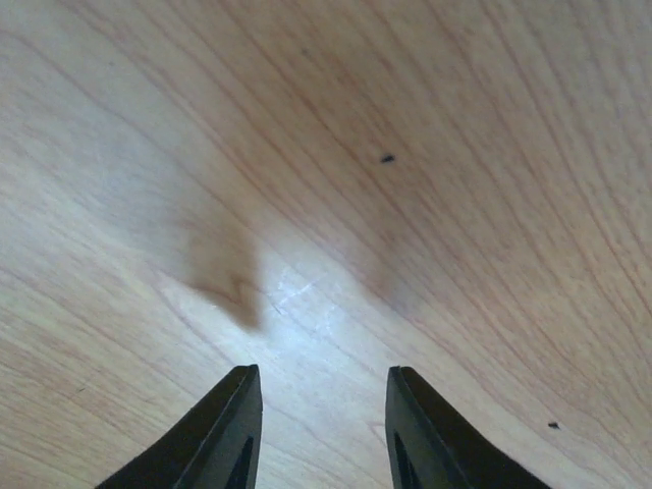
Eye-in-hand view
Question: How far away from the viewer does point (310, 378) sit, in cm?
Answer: 11.6 centimetres

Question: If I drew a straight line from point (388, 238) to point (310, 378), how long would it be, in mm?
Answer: 49 millimetres

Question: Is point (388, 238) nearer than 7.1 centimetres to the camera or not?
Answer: no

